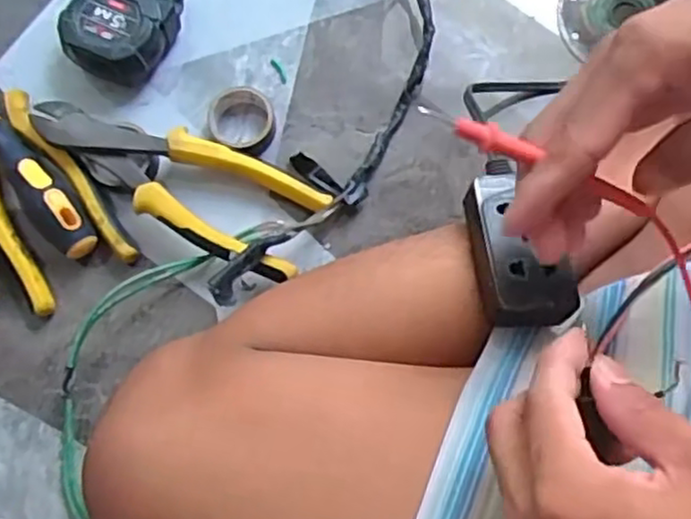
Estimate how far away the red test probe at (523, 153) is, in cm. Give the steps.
Opposite edges: (420, 106), (641, 216)
Physical span parallel to the image plane ≈ 9.7 cm
Span in pixels = √((641 - 420)² + (216 - 106)²) = 247 px
Focal length ≈ 710 px
Depth = focal length · physical span / span in pixels = 710 · 9.7 / 247 = 27.9 cm
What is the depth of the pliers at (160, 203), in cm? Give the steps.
Opposite edges: (30, 112), (297, 272)
Physical span parallel to the image plane ≈ 20.3 cm
Span in pixels = √((297 - 30)² + (272 - 112)²) = 311 px
Depth = focal length · physical span / span in pixels = 710 · 20.3 / 311 = 46.3 cm
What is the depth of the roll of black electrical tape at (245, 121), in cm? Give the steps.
Opposite edges: (244, 86), (244, 153)
Physical span parallel to the image plane ≈ 4.5 cm
Span in pixels = 153 - 86 = 67 px
Depth = focal length · physical span / span in pixels = 710 · 4.5 / 67 = 47.7 cm
